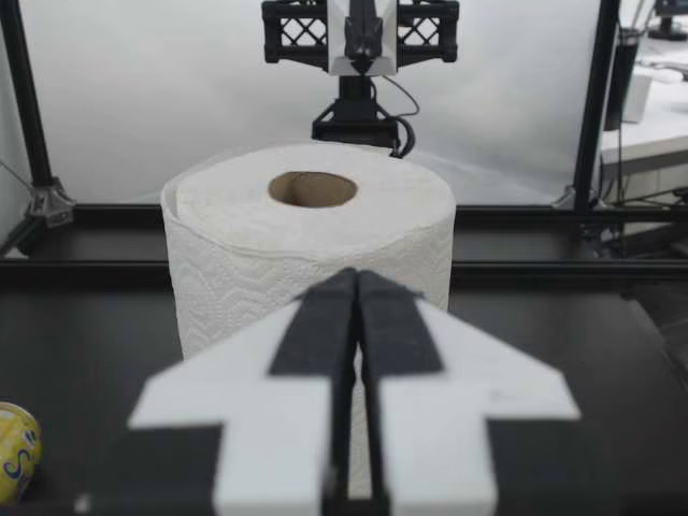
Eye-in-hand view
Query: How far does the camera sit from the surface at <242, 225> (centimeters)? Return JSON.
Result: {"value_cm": 29.2}
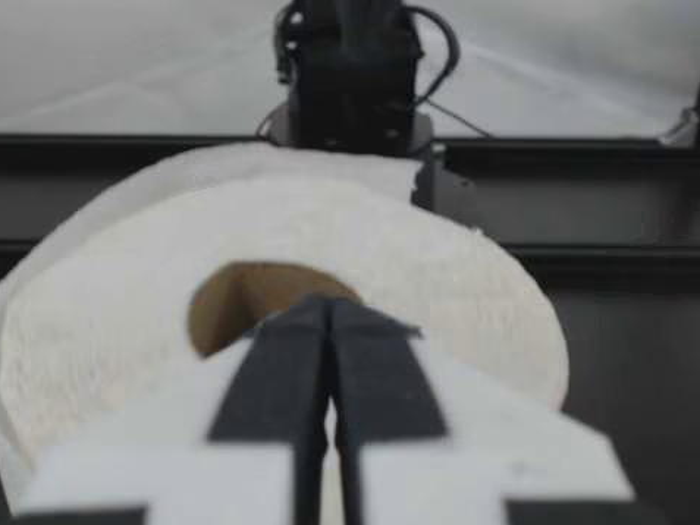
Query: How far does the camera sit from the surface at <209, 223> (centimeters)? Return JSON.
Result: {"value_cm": 26.9}
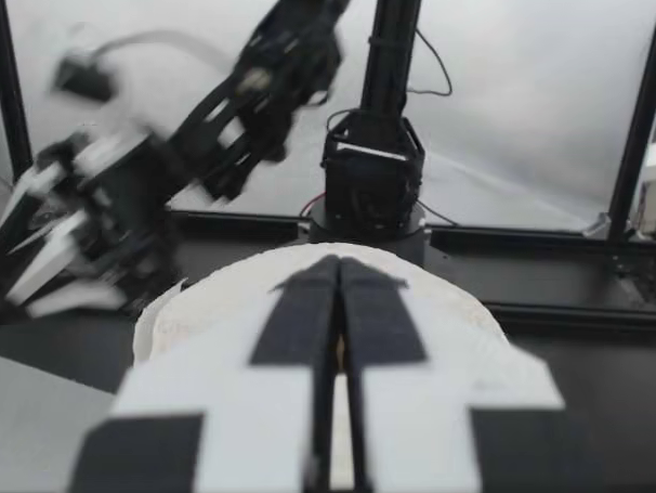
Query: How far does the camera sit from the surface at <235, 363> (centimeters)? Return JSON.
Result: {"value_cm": 7.3}
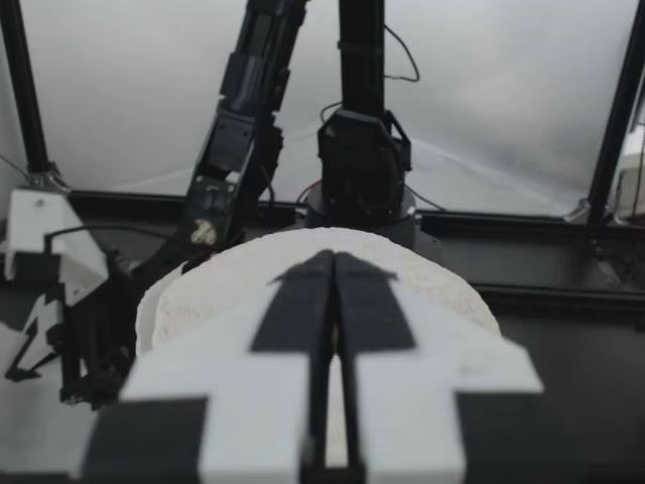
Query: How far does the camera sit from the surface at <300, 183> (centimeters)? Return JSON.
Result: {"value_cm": 90.9}
